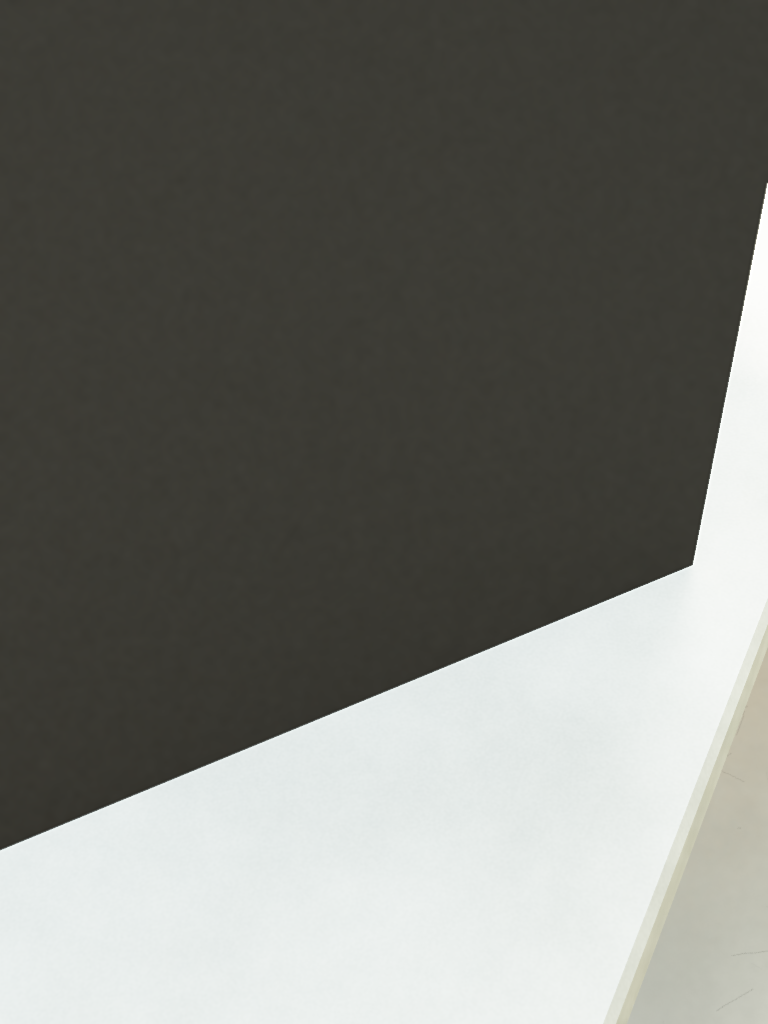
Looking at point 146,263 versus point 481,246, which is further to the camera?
point 481,246

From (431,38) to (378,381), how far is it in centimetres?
6.3

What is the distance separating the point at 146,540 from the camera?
0.858ft

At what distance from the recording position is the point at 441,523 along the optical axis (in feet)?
0.977

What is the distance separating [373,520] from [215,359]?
5.7cm

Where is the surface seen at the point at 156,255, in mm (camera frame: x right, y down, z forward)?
(-35, -39, 225)

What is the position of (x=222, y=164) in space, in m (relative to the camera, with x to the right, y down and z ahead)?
(-0.024, -0.052, 0.221)

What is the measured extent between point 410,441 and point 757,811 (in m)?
0.820

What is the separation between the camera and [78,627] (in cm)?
26.7

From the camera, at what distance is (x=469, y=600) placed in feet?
1.045

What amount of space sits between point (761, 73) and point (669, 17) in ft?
0.089

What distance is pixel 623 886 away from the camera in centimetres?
28.8

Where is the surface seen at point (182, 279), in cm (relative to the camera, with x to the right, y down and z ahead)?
(-3.2, -3.6, 23.1)

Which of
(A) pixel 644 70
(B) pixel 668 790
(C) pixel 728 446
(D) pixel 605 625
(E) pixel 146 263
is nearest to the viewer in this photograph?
(E) pixel 146 263

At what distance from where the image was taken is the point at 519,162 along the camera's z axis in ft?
0.817

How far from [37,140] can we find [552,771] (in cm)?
17.0

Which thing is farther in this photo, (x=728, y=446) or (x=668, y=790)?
(x=728, y=446)

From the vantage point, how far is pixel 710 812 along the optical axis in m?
1.025

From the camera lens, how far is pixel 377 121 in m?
0.230

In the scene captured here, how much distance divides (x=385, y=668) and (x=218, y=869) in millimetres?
57

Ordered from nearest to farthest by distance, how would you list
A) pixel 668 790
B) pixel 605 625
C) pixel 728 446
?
pixel 668 790, pixel 605 625, pixel 728 446

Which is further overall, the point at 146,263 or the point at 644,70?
the point at 644,70

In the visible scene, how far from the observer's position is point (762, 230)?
18.12 inches
